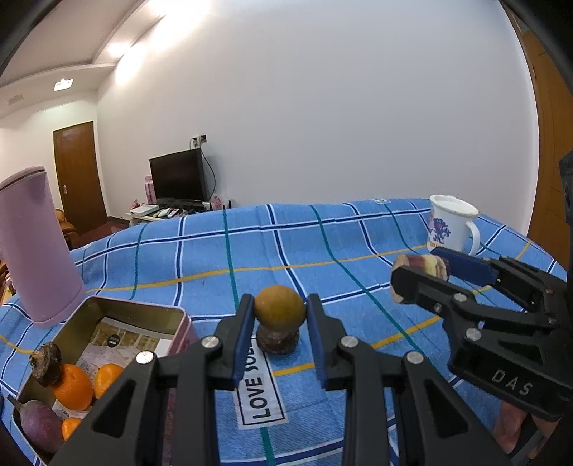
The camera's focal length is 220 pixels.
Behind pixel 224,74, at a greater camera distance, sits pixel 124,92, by 0.56 m.
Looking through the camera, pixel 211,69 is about 1.28 m away.
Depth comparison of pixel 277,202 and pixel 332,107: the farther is pixel 277,202.
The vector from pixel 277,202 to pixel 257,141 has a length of 0.46 m.
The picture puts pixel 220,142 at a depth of 1.54 m.
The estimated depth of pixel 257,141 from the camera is 1.41 m.
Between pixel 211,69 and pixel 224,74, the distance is 0.17 m.
